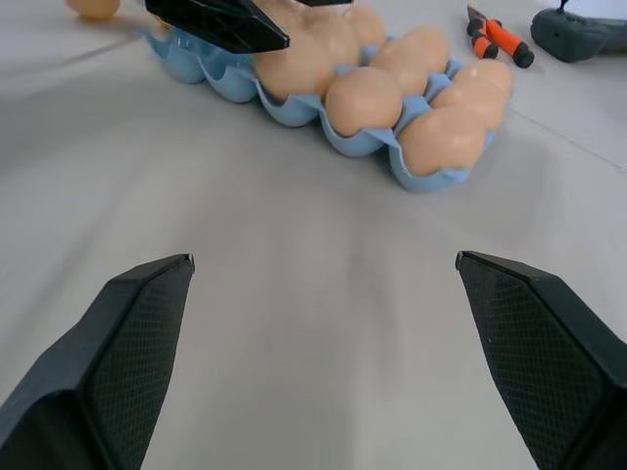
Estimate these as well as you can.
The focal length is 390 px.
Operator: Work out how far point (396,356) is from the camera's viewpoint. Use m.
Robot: 0.153 meters
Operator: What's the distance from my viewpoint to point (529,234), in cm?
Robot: 21.7 centimeters
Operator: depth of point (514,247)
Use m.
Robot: 0.208 meters
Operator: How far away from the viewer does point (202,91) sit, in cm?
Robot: 27.6 centimeters
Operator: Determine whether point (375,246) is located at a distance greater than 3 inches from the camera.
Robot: yes
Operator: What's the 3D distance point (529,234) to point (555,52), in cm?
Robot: 35.1 centimeters
